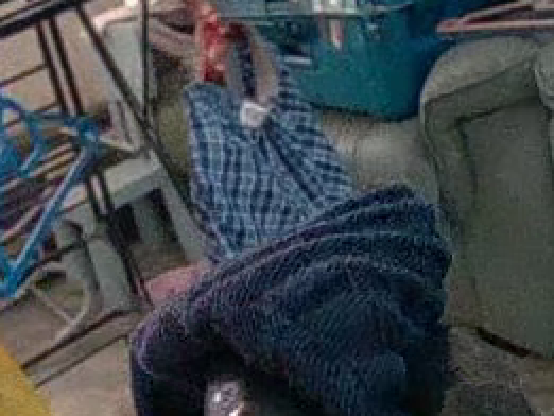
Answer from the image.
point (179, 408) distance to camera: 4in.
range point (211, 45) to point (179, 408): 32in.
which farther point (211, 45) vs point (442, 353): Point (211, 45).
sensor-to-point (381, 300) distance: 3in.
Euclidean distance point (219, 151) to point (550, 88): 20in.
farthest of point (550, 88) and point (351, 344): Point (550, 88).
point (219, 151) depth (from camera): 32in.
